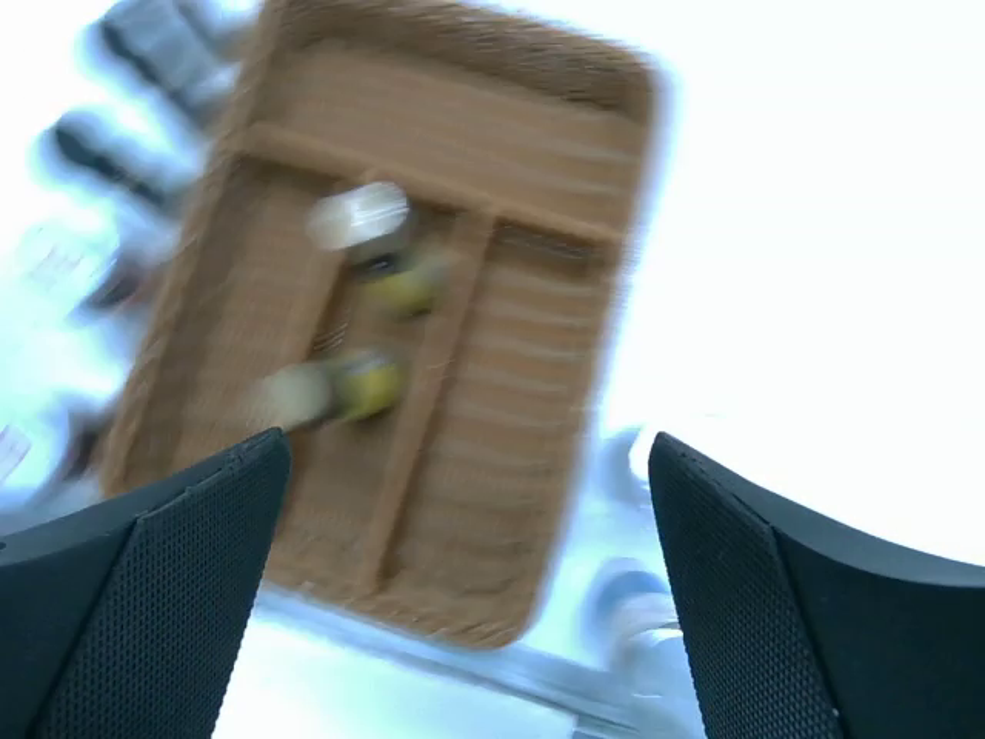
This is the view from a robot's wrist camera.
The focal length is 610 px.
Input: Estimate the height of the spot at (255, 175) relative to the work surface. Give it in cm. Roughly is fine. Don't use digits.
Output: Two centimetres.
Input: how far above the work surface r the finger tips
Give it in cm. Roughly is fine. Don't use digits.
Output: Twenty-eight centimetres.
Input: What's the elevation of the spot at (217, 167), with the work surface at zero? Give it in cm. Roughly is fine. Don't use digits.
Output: Six centimetres.
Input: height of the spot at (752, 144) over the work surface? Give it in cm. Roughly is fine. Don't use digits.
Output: Zero centimetres.
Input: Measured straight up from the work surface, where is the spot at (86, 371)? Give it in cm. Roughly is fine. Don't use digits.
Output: Zero centimetres.
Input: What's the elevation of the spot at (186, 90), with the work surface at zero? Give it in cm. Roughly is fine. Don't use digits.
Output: Five centimetres.
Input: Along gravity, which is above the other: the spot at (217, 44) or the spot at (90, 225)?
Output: The spot at (90, 225).
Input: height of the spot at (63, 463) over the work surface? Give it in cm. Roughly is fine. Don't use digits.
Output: Eight centimetres.
